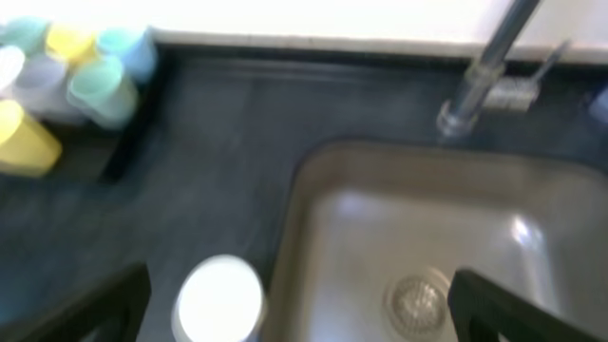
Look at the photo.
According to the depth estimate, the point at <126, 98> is 43 centimetres from the camera.
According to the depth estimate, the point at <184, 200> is 41 centimetres from the camera.
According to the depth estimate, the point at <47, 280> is 38 centimetres from the camera.
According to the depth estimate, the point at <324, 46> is 48 centimetres from the camera.
